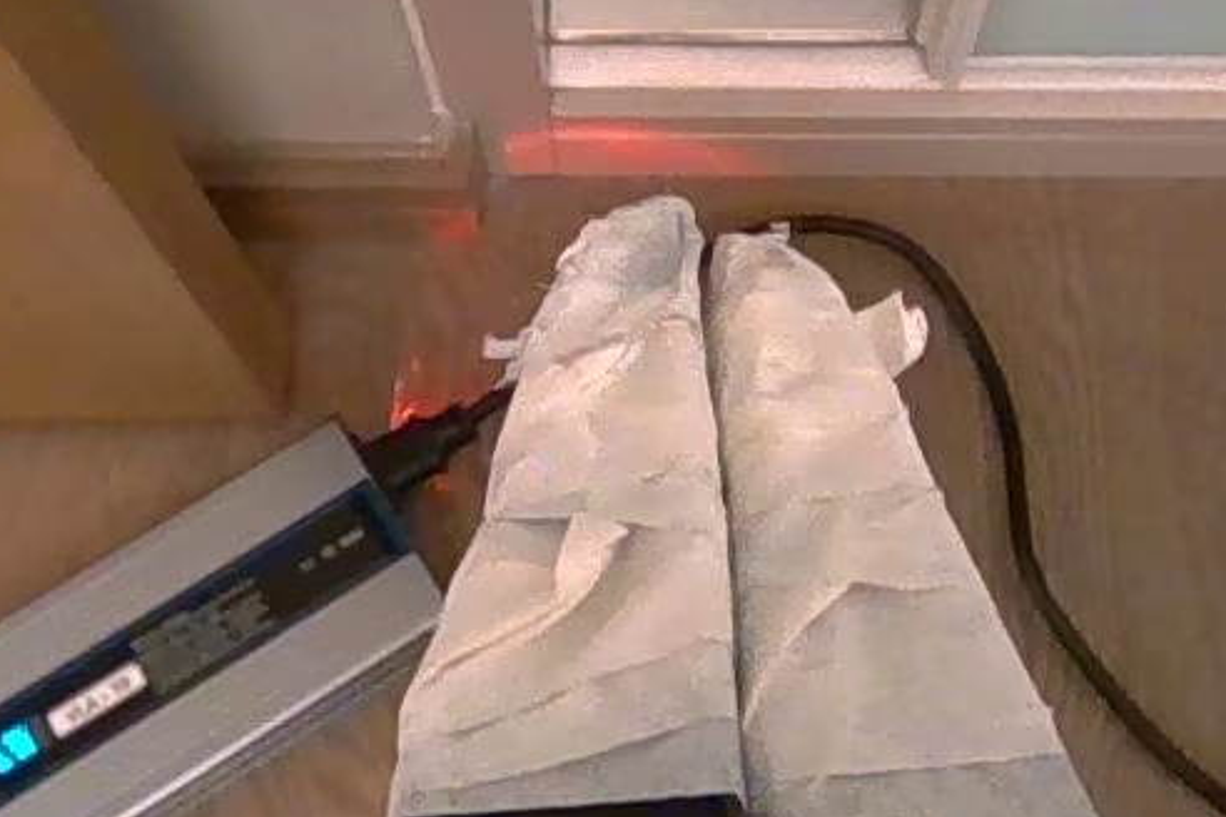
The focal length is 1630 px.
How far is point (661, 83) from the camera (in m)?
0.733
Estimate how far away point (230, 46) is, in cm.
65.9
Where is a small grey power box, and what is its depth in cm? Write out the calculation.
Pixel: (257, 613)
Edge pixels: (106, 559), (238, 774)
Size in the image = √((238 − 106)² + (774 − 559)²) = 252 px
True size ≈ 10.6 cm
Distance = focal length × true size ÷ size in the image = 1630 × 10.6 ÷ 252 = 68.6 cm
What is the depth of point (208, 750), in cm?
66.1
